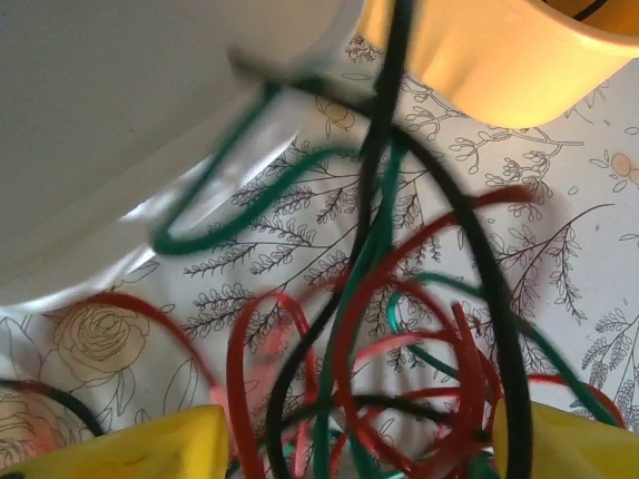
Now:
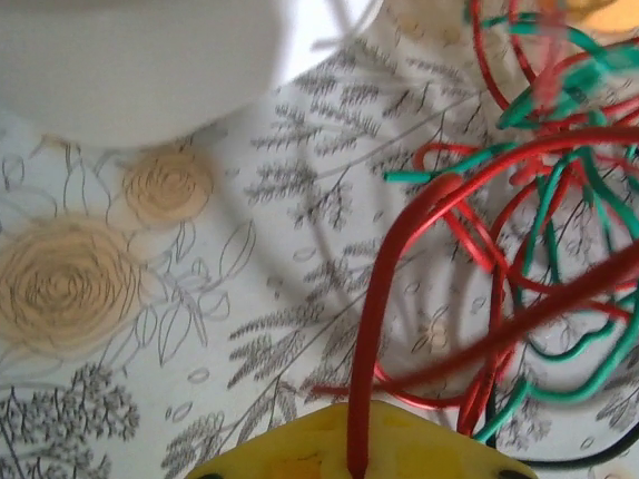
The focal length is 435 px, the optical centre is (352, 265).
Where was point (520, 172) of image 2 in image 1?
hidden
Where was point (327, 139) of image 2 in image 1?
[263, 255]
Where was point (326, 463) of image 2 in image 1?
on the gripper
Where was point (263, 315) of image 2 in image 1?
hidden
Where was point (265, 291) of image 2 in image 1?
hidden
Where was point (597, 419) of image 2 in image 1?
out of view
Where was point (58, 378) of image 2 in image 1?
out of view
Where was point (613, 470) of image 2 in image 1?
out of view
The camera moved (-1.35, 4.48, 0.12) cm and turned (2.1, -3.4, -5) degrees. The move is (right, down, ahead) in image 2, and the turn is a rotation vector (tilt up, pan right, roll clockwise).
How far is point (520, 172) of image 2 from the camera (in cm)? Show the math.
Same point in image 1: hidden, so can't triangulate
Depth by eye ~ 16.3 cm
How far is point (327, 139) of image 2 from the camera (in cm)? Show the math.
Same point in image 1: (263, 255)
Lens distortion: small
Without the rotation = (263, 255) rotated by (-2.1, 3.4, 5) degrees = (290, 264)
Disparity in y = 264 - 139 = 125 px
Pixels from centre = 264 - 265 = -1 px
Depth = (focal length * move down - pixels from centre * move ahead) / disparity = (435 * 4.48 - (-1) * 0.12) / 125 = (1948.8 - (-0.12)) / 125 = 1948.92 / 125 = 15.6 cm
